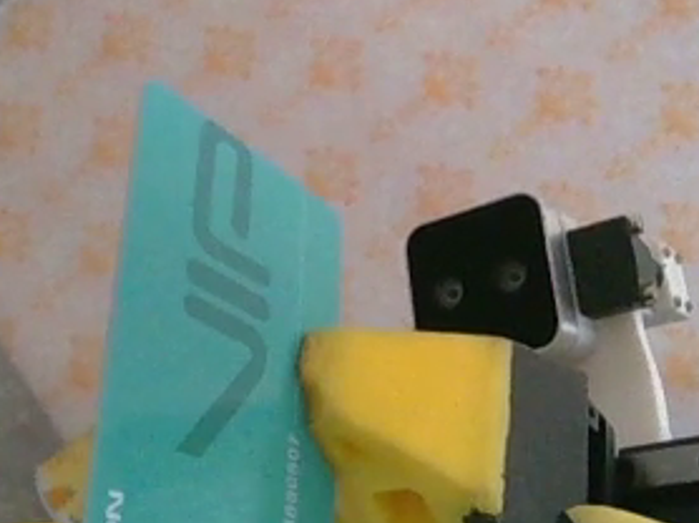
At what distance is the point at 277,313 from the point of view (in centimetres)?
16.5

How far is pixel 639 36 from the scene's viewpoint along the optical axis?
77.2cm

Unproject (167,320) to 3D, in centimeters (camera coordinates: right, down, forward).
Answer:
(-2.6, 0.8, 14.1)

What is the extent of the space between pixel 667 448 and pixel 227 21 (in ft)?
2.24

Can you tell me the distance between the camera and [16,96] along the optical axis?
85.4 cm

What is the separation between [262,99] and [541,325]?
0.60 meters

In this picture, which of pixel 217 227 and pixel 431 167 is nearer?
pixel 217 227

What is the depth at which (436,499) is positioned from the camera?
162 millimetres

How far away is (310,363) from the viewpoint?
16.6 centimetres

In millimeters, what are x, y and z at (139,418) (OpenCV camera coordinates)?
(-28, 21, 131)

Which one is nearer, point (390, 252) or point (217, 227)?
point (217, 227)

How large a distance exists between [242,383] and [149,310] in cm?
2.2

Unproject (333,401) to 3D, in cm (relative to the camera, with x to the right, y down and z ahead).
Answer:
(-0.3, 2.2, 16.3)

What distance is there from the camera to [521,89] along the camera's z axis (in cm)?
78.1

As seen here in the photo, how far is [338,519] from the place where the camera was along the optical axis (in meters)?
0.17

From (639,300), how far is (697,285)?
52.7 cm

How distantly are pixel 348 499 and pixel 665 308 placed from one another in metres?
0.13

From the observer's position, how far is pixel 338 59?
81.0 centimetres

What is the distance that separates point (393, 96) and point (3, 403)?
0.38 meters

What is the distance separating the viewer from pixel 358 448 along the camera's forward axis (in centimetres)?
16.3

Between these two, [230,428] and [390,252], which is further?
[390,252]
